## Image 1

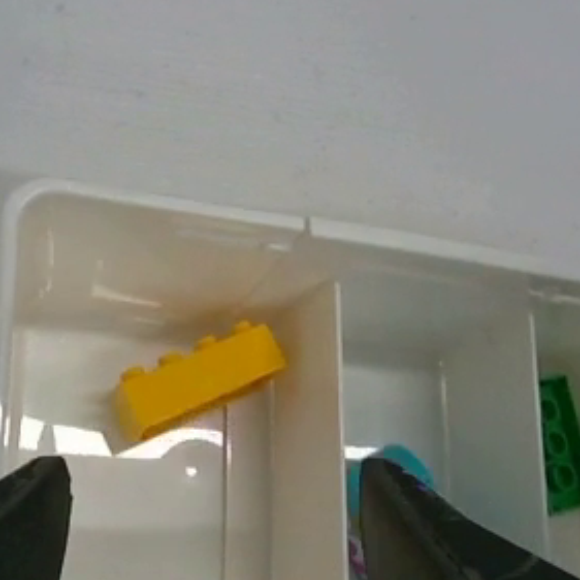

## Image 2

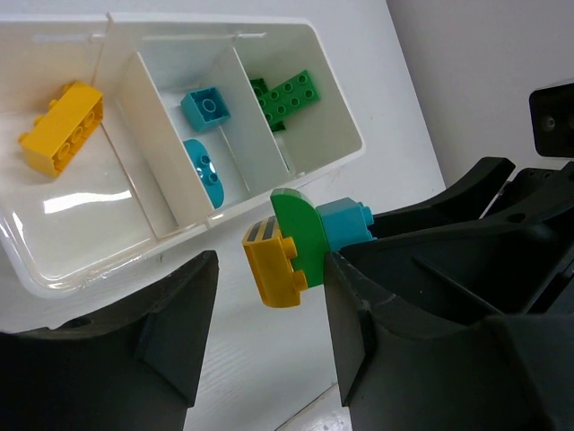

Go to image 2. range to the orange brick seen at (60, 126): 23.0 centimeters.
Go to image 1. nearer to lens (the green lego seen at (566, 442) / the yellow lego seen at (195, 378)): The yellow lego.
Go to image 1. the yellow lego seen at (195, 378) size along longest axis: 6.9 centimeters.
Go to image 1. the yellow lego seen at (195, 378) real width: 2.4 centimeters.
